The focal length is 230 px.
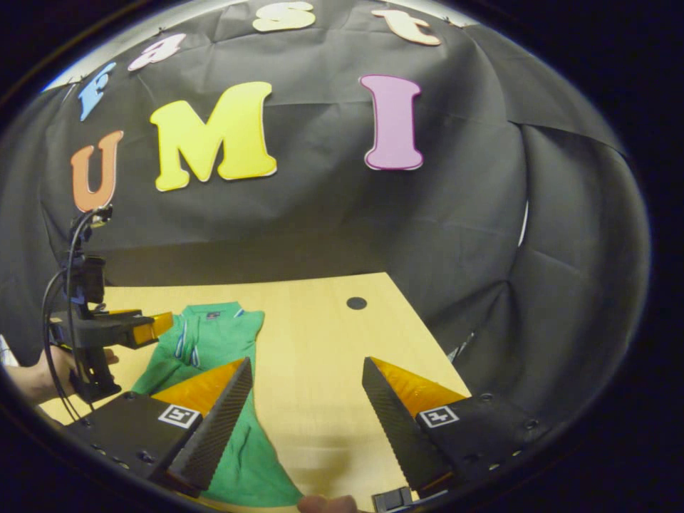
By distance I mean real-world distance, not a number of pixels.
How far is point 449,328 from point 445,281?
0.727ft

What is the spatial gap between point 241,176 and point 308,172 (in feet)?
0.538

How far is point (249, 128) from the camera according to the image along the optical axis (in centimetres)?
42.9

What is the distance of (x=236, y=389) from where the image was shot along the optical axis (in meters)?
0.099

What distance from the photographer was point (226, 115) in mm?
399

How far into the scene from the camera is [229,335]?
438mm

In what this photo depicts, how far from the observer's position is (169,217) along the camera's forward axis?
19.13 inches

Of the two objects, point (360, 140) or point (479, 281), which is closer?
point (360, 140)

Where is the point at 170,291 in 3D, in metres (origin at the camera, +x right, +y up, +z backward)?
(-0.549, -0.126, -0.576)

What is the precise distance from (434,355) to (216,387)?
0.450 meters

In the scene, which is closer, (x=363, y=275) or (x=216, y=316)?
(x=216, y=316)

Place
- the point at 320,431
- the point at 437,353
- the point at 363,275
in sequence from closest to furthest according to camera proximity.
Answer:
the point at 320,431, the point at 437,353, the point at 363,275

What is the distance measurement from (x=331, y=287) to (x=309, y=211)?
258mm

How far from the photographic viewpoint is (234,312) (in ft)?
1.711

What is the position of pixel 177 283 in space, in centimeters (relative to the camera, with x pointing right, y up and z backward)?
(-53.5, -10.1, -60.2)

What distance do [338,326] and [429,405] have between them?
44.6cm

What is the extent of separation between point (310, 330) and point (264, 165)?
45.4cm

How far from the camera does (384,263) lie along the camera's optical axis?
2.371ft

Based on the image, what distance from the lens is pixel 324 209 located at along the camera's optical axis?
0.563 m

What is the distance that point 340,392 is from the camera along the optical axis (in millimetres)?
339

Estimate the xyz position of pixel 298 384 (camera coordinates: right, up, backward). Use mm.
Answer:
(-70, -265, -351)

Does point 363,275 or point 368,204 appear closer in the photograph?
point 368,204

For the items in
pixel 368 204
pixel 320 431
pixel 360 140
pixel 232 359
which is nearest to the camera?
pixel 320 431
